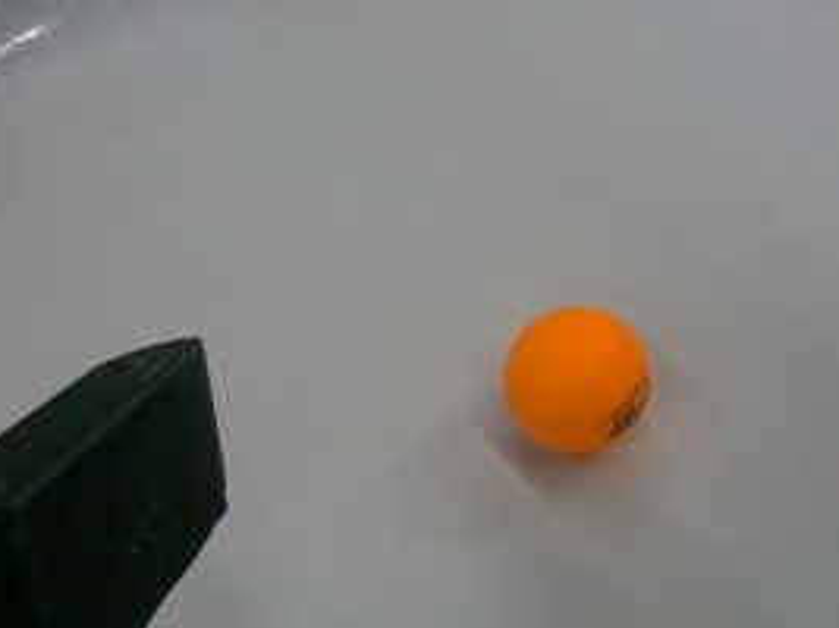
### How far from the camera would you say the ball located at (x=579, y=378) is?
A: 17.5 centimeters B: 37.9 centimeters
A

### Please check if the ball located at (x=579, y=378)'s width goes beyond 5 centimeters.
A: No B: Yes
A

